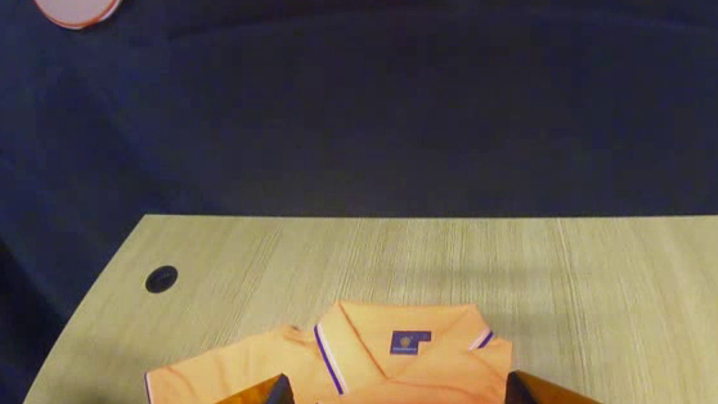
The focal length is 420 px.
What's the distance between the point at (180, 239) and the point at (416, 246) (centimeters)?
Somewhere around 36.1cm.
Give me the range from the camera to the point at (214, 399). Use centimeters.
Depth: 35.9cm.
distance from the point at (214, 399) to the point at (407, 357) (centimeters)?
It comes to 20.6cm.
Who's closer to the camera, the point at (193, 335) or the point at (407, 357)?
The closer one is the point at (407, 357).
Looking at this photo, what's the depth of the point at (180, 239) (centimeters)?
I'd say 59.7cm.
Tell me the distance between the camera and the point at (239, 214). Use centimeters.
It's about 63.4cm away.
